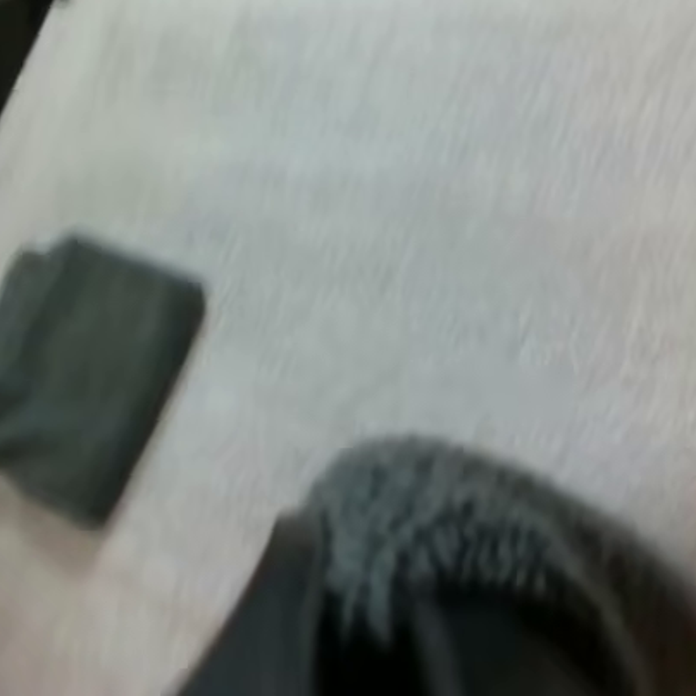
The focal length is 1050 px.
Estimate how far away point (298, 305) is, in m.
0.574
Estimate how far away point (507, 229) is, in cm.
52.7
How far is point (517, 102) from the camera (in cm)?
54.9
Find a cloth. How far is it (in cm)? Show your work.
Pixel: (54, 403)
Edge pixels: (16, 483), (126, 257)
Span in pixels = √((126 - 16)² + (483 - 257)²) = 251 px
Real span ≈ 14.6 cm
Depth = focal length · real span / span in pixels = 1050 · 14.6 / 251 = 61.1 cm
